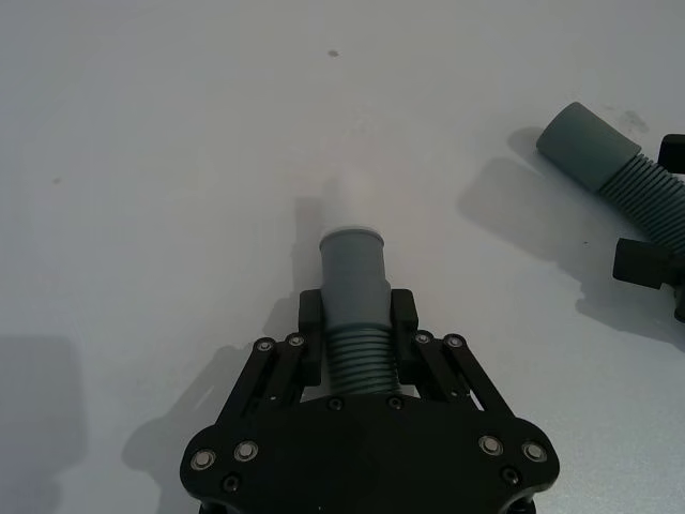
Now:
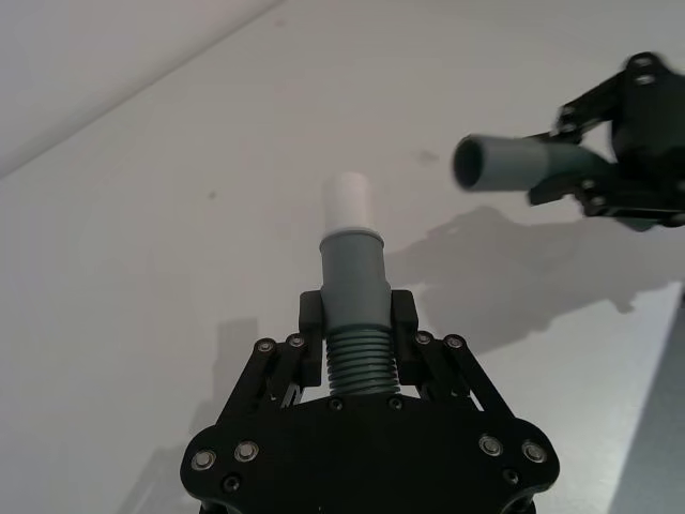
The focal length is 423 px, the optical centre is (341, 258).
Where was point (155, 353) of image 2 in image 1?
[164, 208]
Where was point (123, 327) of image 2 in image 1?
[135, 154]
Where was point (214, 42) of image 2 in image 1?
out of view
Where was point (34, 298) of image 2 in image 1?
[34, 69]
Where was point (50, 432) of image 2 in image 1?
out of view
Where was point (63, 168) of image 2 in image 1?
out of view
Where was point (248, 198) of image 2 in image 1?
[366, 62]
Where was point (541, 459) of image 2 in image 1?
on the gripper
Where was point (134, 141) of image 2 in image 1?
out of view
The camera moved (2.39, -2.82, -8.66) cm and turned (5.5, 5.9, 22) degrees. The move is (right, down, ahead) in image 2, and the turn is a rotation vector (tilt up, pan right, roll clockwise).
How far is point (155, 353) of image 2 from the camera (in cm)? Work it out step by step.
In image 1: (164, 208)
Lens distortion: small
Without the rotation = (164, 208) rotated by (-5.5, -5.9, -22) degrees = (113, 328)
Disparity in x = 113 - 155 = -42 px
Pixels from centre = 113 - 341 = -228 px
Depth = (focal length · move right - pixels from centre · move ahead) / disparity = (423 · 2.39 - (-228) · (-8.66)) / (-42) = (1010.97 - 1974.48) / (-42) = -963.51 / (-42) = 22.9 cm
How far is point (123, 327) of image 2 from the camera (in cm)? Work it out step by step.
In image 1: (135, 154)
Lens distortion: small
Without the rotation = (135, 154) rotated by (-5.5, -5.9, -22) degrees = (63, 287)
Disparity in x = 63 - 123 = -60 px
Pixels from centre = 63 - 341 = -278 px
Depth = (focal length · move right - pixels from centre · move ahead) / disparity = (423 · 2.39 - (-278) · (-8.66)) / (-60) = (1010.97 - 2407.48) / (-60) = -1396.51 / (-60) = 23.3 cm
